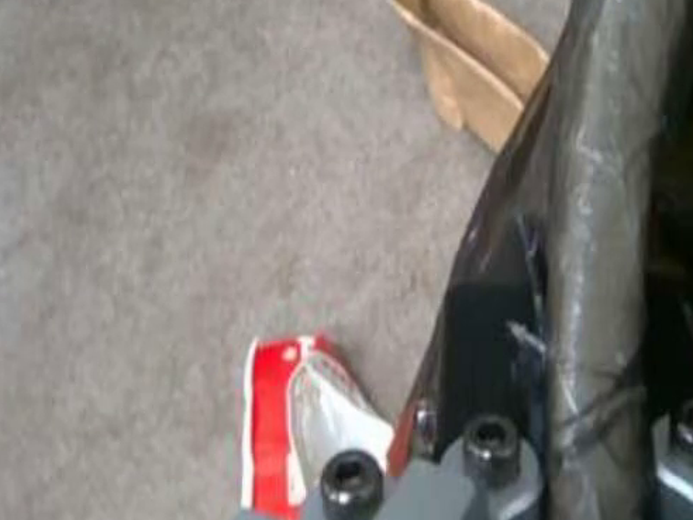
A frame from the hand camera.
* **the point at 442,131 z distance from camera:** 57.5 cm.
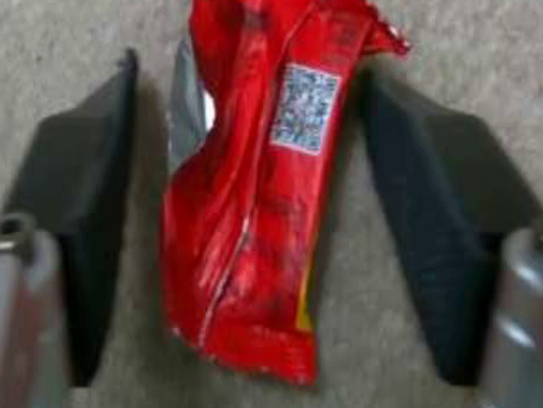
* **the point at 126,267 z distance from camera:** 12.3 cm.
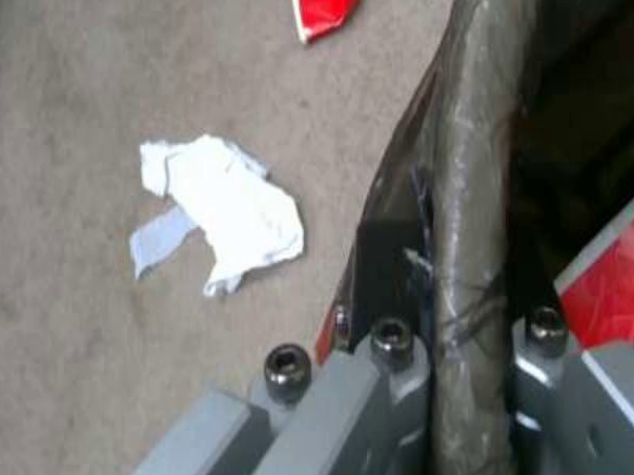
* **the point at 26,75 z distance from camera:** 73.2 cm.
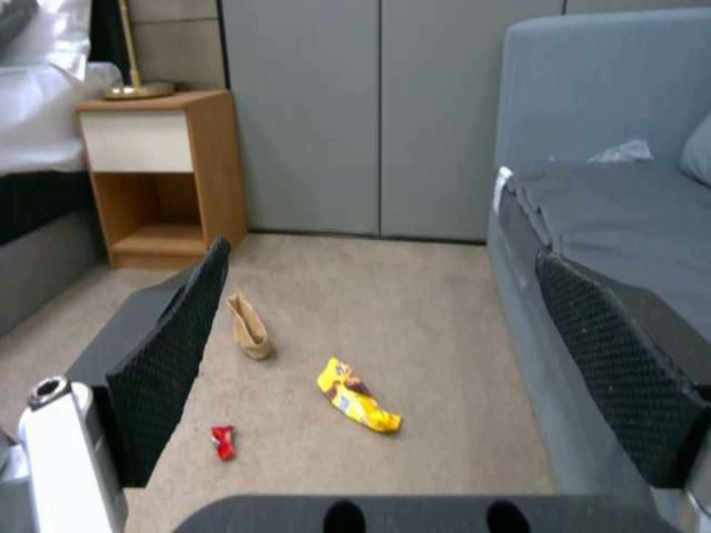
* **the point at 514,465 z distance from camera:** 63.3 cm.
